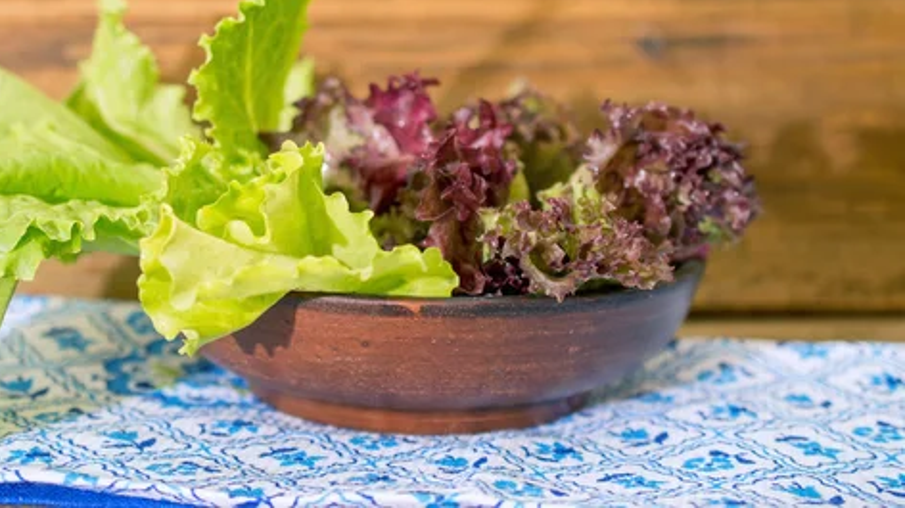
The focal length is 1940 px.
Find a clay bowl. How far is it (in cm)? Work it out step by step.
Position in the image: (449, 353)
Edge pixels: (208, 357), (675, 330)
Span in the image = sqrt((675 - 208)^2 + (357 - 330)^2) = 468 px
Physical span ≈ 18.5 cm
Distance from the camera = focal length * physical span / span in the image = 1940 * 18.5 / 468 = 76.7 cm
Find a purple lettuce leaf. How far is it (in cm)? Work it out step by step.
Position in the image: (463, 188)
Edge pixels: (459, 290), (480, 104)
Span in the image = sqrt((480 - 459)^2 + (290 - 104)^2) = 187 px
Physical span ≈ 7.5 cm
Distance from the camera = focal length * physical span / span in the image = 1940 * 7.5 / 187 = 77.8 cm
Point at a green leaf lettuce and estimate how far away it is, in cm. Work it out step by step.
Position in the image: (269, 252)
Edge pixels: (142, 263), (438, 252)
Span in the image = sqrt((438 - 142)^2 + (263 - 252)^2) = 296 px
Physical span ≈ 11.2 cm
Distance from the camera = focal length * physical span / span in the image = 1940 * 11.2 / 296 = 73.4 cm
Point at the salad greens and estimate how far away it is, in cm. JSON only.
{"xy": [265, 202], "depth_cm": 73.1}
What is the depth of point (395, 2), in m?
1.03
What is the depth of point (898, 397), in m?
0.86
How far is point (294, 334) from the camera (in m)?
0.76
